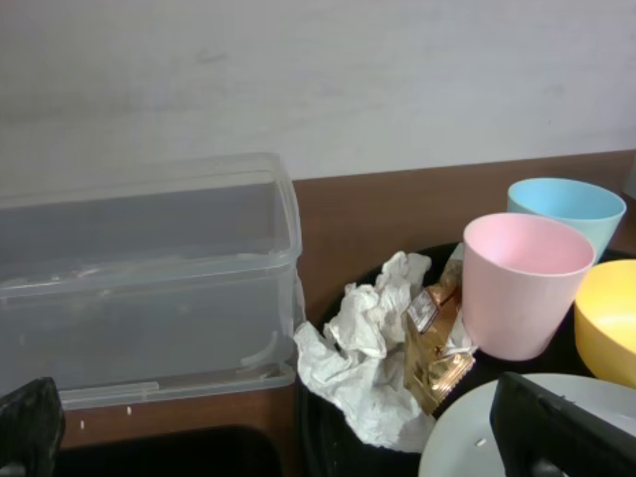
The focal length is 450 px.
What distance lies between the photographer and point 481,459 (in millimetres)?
257

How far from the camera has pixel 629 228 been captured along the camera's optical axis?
1.608ft

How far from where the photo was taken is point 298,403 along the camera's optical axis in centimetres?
28.0

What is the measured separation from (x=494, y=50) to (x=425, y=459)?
515mm

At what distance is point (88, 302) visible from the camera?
10.07 inches

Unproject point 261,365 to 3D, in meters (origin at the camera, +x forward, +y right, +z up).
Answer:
(0.314, -0.041, -0.090)

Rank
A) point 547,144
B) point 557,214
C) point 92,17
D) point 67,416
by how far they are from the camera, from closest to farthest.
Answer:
1. point 67,416
2. point 557,214
3. point 92,17
4. point 547,144

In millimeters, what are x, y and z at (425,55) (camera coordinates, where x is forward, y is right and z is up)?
(571, 133, 229)

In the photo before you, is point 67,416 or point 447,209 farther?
point 447,209

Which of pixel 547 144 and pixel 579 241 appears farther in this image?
pixel 547 144

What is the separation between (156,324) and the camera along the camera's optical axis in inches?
10.80

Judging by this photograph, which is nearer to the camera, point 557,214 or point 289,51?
point 557,214

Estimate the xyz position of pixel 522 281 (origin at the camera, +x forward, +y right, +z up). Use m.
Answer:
(0.278, 0.123, -0.026)

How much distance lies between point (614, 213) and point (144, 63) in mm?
501

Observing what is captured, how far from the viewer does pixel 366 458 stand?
0.854 feet

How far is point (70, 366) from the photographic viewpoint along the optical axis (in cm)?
28.8

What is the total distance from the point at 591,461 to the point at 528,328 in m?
0.254

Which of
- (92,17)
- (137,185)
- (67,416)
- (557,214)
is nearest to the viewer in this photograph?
(67,416)

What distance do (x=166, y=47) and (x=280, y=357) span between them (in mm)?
405

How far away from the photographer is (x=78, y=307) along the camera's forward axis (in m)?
0.258

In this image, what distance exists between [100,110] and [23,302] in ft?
1.210

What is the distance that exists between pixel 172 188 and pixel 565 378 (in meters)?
0.351

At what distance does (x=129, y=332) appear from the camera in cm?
27.6
